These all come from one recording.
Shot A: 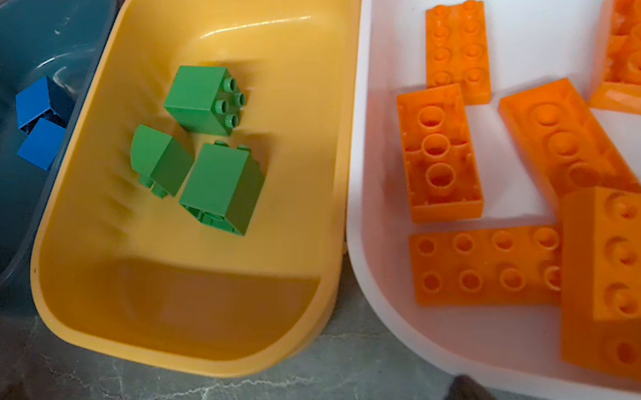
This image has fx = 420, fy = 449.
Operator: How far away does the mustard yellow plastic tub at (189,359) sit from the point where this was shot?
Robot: 16.9 cm
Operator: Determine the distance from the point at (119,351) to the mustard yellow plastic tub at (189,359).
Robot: 3.4 cm
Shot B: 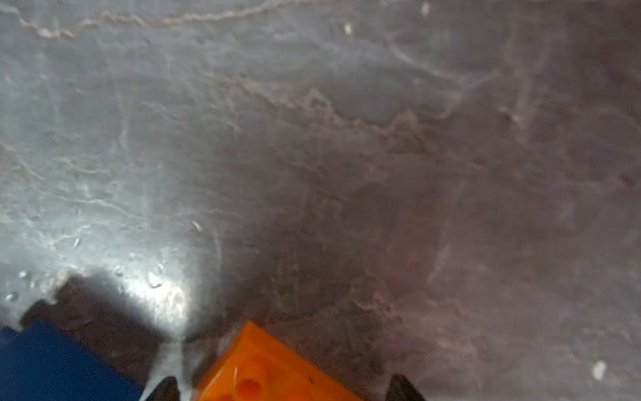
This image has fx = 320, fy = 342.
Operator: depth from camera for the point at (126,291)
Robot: 8.7 cm
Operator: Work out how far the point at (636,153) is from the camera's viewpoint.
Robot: 9.5 cm
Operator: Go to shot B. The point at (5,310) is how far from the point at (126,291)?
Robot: 3.8 cm
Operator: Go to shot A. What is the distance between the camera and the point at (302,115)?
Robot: 27.8 cm
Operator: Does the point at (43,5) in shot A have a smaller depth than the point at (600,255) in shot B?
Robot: No
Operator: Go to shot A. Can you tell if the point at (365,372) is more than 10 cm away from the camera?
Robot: Yes
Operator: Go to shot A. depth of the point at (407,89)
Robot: 26.5 cm
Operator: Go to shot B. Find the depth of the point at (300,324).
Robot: 9.5 cm
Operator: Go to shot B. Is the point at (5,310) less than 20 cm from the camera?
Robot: Yes
